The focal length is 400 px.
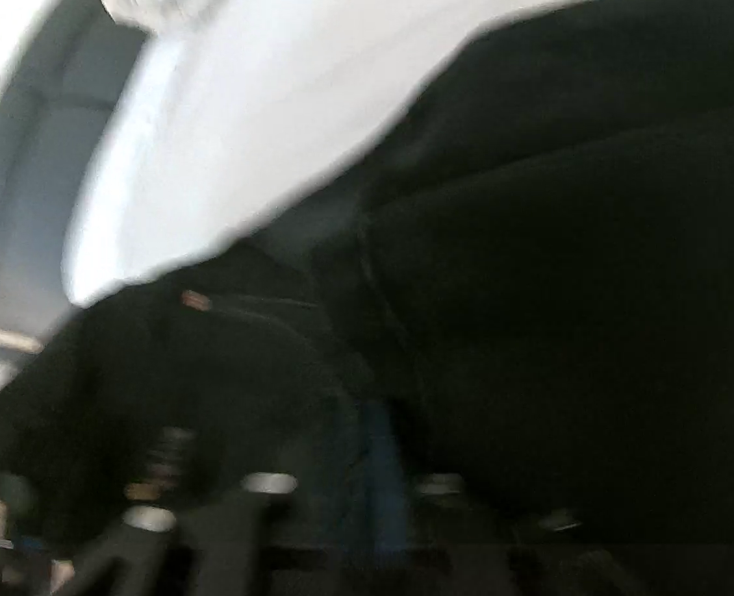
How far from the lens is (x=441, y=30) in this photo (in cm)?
13.2

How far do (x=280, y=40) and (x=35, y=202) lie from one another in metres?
1.35

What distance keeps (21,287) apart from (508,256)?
1557 millimetres

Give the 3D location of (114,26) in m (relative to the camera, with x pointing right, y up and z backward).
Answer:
(-1.024, 1.129, -1.113)

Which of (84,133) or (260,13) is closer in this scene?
(260,13)

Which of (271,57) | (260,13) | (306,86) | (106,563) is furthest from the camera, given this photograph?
(260,13)

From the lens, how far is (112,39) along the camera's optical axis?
112.2 centimetres

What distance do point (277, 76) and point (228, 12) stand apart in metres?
0.54

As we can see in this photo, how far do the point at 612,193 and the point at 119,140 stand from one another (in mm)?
1268

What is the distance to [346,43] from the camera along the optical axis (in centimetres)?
18.9

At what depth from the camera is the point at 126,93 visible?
1.19 m

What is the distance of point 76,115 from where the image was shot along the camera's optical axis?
1093mm

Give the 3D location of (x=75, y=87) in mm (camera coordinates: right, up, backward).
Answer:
(-1110, 818, -1069)

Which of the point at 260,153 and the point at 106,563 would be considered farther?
the point at 260,153

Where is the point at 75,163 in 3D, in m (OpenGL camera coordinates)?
(-1.060, 0.498, -1.114)

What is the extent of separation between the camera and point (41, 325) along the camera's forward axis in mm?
1063

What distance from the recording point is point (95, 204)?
94.3 centimetres

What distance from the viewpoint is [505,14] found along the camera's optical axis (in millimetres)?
109

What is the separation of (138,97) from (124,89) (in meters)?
0.36

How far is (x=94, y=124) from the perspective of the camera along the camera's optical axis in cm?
113.9

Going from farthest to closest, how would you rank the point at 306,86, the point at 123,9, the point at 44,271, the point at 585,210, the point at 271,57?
the point at 44,271
the point at 123,9
the point at 271,57
the point at 306,86
the point at 585,210

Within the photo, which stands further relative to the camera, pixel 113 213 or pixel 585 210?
pixel 113 213

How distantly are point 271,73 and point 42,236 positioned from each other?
1335 millimetres
